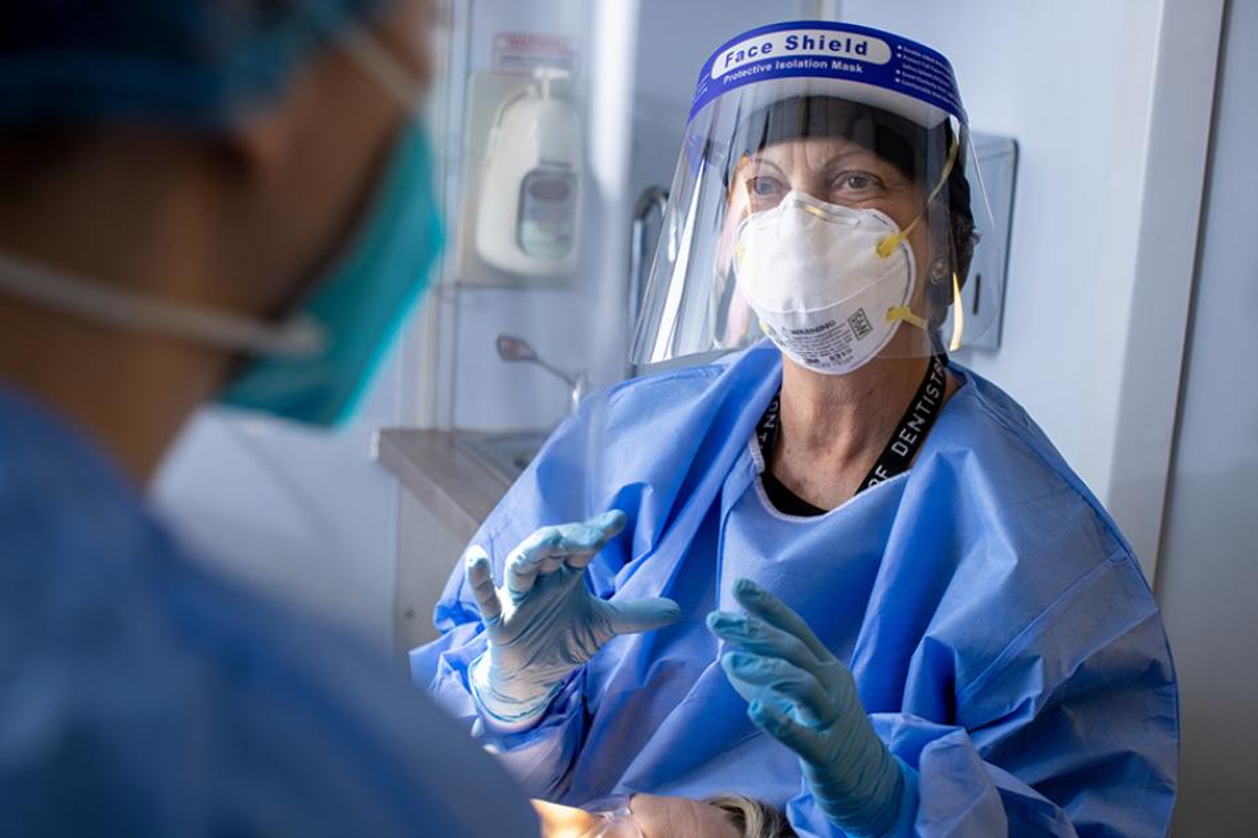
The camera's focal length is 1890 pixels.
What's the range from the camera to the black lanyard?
1.66 meters.
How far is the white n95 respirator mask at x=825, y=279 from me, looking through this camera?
It's 1.61 meters away.
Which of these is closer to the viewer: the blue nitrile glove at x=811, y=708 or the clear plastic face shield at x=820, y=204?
The blue nitrile glove, I think.
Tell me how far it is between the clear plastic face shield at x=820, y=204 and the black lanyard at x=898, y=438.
Estimated: 0.22 meters.
